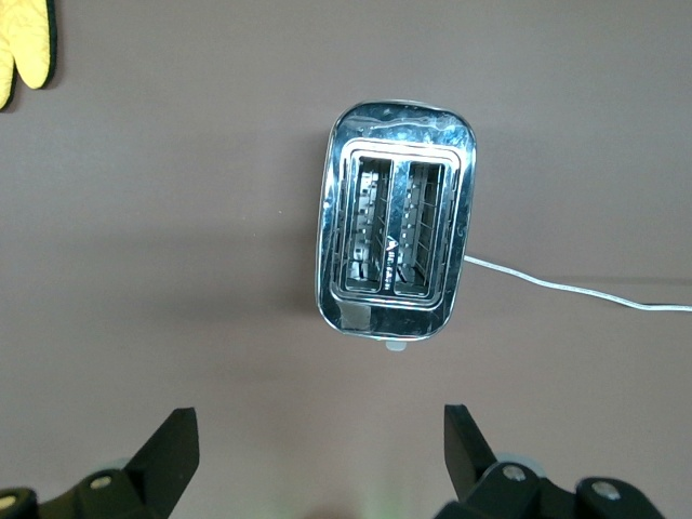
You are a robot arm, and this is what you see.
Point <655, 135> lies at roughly 57.8 cm from the camera.
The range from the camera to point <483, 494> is 9.9 cm.
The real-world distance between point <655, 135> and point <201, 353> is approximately 73.1 cm.
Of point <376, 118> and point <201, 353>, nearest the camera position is point <376, 118>.
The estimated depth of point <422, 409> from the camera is 66.0 cm.
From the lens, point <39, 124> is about 58.1 cm away.
